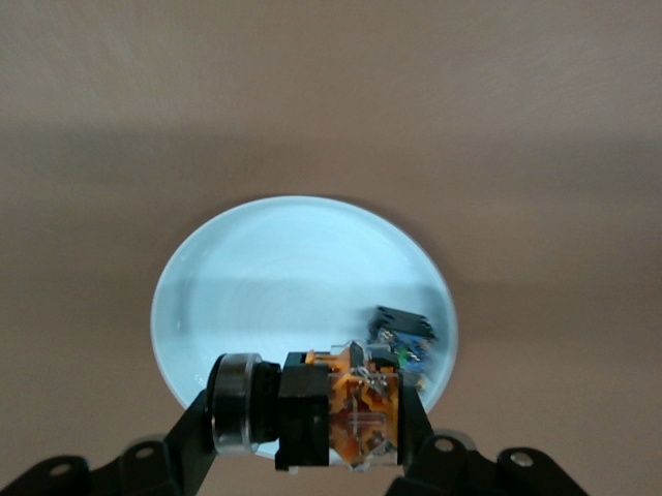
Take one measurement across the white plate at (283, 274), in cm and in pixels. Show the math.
Physical size ≈ 17.5 cm
Opposite edges: (153, 300), (452, 305)
Size in the image = √((452 - 153)² + (305 - 300)²) = 299 px
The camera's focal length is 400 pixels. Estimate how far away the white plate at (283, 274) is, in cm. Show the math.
Distance from the camera = focal length × physical size / size in the image = 400 × 17.5 / 299 = 23.4 cm
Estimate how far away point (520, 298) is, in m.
0.25
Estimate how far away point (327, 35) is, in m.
0.20
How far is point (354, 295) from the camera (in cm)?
24.7
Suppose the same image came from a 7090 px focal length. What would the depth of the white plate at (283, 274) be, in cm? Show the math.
Distance from the camera = focal length × physical size / size in the image = 7090 × 17.5 / 299 = 415.0 cm
